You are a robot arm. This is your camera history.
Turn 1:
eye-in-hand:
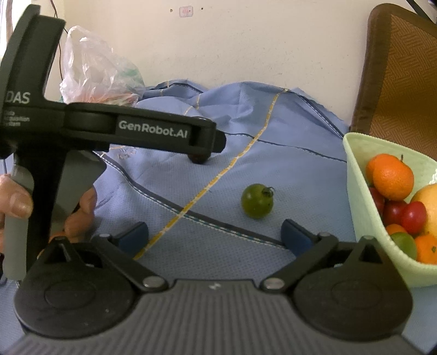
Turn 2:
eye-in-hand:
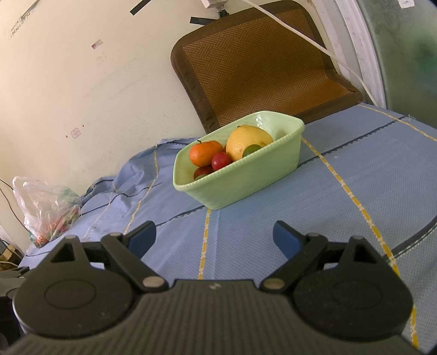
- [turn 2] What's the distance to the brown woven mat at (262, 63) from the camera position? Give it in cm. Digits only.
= 41.5
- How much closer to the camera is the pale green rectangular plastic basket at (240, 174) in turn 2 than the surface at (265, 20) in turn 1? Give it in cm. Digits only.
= 6.1
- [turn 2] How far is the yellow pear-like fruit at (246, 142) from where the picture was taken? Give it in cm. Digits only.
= 25.0
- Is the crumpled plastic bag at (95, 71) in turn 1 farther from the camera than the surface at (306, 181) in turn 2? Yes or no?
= yes
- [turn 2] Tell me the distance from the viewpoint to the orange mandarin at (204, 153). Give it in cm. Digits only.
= 28.3
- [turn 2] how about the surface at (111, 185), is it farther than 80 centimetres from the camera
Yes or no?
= no
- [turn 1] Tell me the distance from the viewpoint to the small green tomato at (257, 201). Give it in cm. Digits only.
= 15.1
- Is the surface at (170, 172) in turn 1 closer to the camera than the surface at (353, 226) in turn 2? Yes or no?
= no
